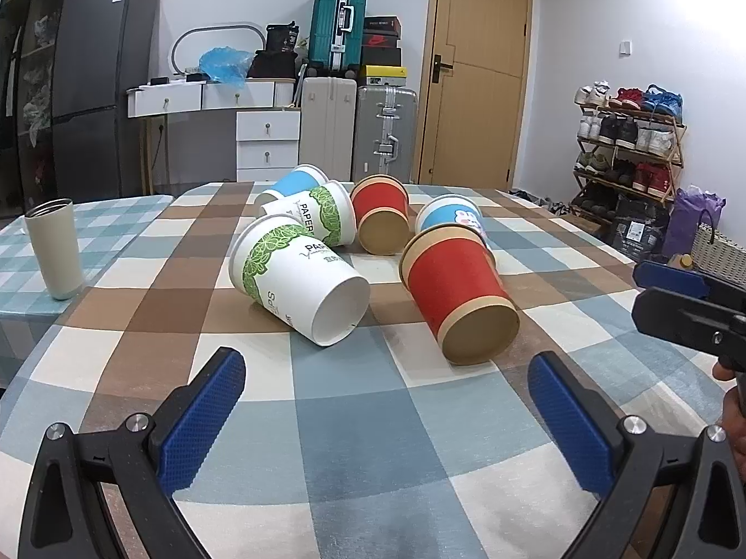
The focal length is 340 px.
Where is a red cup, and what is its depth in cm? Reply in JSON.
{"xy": [448, 273], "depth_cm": 25.3}
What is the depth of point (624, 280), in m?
0.431
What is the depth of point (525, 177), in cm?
301.7
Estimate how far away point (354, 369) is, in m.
0.245
